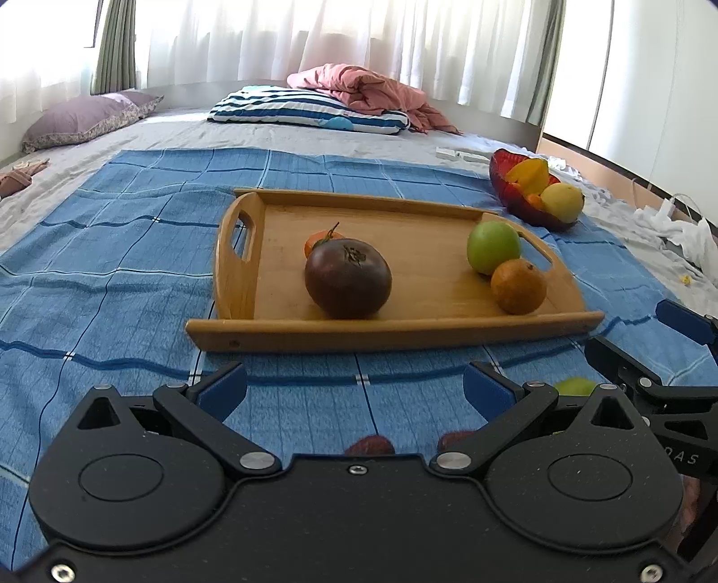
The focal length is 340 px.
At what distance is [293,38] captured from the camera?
1.257m

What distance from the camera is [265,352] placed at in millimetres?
213

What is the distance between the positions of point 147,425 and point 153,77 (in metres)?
1.795

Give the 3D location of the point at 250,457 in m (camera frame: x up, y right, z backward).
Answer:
(-0.036, -0.022, -0.060)

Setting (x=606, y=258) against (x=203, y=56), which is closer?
(x=606, y=258)

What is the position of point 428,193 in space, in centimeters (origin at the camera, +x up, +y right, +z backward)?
(14.9, 11.9, -54.2)

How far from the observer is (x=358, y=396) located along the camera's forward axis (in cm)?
19.8

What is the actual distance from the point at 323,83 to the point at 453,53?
33.52 inches

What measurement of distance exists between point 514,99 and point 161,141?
69.24 inches

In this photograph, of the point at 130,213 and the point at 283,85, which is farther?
the point at 283,85

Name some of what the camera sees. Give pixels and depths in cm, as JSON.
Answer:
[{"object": "wooden tray", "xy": [390, 329], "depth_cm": 22.1}, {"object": "blue checked cloth", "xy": [134, 250], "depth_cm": 27.9}, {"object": "dark tomato", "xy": [348, 278], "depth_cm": 22.8}]

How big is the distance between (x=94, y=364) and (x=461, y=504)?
9.22 inches

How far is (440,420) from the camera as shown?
7.47 inches

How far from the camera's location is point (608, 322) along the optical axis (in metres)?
0.296

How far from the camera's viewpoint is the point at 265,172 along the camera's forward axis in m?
0.507

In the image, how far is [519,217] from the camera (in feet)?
1.798

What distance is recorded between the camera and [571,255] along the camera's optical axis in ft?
1.420

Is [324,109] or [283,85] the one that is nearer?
[324,109]
